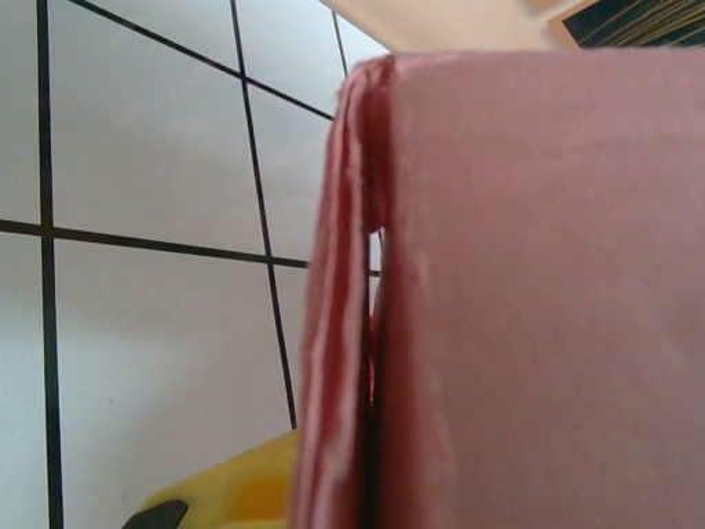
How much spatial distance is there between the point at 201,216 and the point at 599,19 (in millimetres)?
462

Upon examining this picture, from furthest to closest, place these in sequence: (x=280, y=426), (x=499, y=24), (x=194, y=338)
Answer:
(x=499, y=24), (x=280, y=426), (x=194, y=338)

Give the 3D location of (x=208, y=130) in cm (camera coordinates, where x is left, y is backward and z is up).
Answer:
(6.6, -25.0, 6.2)

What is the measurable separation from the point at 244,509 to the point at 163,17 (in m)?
0.243

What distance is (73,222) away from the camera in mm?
186

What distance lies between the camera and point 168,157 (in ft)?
0.744

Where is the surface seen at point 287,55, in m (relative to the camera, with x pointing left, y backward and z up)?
(0.039, -0.319, 0.124)

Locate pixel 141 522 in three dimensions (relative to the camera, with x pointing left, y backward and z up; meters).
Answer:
(0.024, -0.062, -0.029)

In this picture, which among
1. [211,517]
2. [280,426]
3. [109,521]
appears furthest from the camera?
[280,426]

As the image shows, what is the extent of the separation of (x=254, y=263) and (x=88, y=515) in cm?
11.8

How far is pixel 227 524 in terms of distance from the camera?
0.061m

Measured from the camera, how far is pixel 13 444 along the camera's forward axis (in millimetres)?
153

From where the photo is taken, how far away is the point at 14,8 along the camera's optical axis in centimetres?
19.1

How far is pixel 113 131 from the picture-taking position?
0.686ft

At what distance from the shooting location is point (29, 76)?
0.617 ft

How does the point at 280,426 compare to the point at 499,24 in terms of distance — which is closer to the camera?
the point at 280,426

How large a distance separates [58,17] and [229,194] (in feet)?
0.311

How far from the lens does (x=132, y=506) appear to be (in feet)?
0.571

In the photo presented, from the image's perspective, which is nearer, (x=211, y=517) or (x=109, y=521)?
(x=211, y=517)

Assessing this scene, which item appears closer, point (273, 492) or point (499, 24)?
point (273, 492)

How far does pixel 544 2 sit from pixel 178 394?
45.3cm

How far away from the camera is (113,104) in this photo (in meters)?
0.213

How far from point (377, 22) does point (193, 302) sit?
319mm
